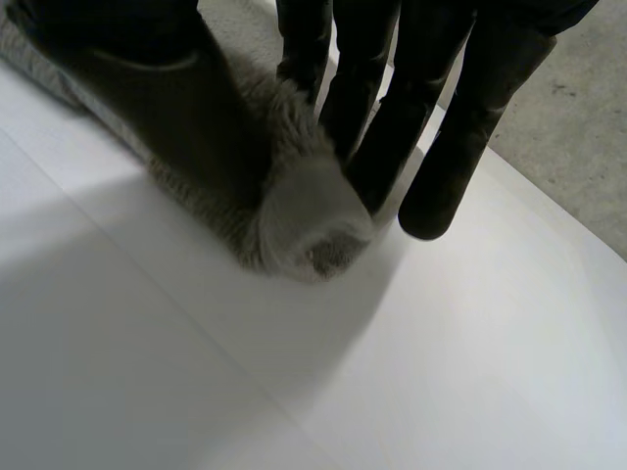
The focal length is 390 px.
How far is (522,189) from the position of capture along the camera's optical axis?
0.484 m

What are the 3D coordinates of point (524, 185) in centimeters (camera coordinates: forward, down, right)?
(50.2, -6.1, 28.1)

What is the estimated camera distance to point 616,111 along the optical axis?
46.9 centimetres

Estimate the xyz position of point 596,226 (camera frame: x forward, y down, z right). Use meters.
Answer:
(0.520, -0.007, 0.389)

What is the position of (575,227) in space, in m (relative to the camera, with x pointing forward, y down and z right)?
(0.480, -0.005, 0.333)

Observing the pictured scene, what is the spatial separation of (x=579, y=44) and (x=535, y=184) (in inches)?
6.98

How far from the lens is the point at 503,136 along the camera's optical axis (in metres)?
0.534

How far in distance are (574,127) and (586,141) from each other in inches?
0.91

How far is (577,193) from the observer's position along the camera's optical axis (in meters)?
0.517

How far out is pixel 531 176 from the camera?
0.535m

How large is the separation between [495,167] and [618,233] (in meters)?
0.200

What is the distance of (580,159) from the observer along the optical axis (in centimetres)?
50.2

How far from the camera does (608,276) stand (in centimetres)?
38.4

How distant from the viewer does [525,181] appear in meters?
0.521

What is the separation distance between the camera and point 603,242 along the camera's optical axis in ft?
1.711

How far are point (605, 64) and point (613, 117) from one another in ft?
0.211
